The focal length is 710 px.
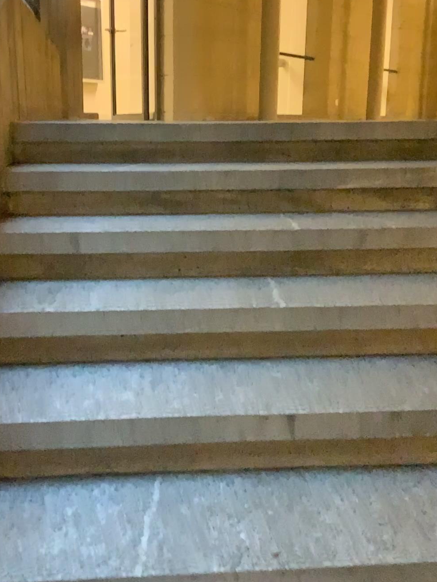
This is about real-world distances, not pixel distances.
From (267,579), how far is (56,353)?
2.65ft

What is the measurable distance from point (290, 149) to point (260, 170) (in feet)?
0.55

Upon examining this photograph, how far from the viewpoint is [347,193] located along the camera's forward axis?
2507 millimetres

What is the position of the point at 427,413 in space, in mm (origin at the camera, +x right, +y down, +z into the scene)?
(473, 278, 1649)

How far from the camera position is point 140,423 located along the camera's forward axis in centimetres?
154

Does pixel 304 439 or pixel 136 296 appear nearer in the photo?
pixel 304 439

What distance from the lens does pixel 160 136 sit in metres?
2.66

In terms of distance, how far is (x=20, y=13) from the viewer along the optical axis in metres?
2.89

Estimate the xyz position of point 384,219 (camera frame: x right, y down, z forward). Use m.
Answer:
(0.55, -0.24, 2.37)

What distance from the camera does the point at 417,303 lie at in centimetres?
195

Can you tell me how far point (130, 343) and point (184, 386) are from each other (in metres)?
0.20

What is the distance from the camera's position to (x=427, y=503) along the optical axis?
4.98ft

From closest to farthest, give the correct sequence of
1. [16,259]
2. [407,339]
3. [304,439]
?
1. [304,439]
2. [407,339]
3. [16,259]

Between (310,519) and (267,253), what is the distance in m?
0.95

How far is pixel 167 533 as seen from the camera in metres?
1.37

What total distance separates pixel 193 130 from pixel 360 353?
1202 millimetres

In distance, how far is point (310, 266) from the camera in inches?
86.4

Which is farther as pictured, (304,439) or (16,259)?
(16,259)

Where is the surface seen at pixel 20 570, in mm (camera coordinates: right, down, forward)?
(-350, 493, 1247)

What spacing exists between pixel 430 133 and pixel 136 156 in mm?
1152

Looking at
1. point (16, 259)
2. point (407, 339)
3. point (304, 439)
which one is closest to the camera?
point (304, 439)

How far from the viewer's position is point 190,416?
5.15 feet
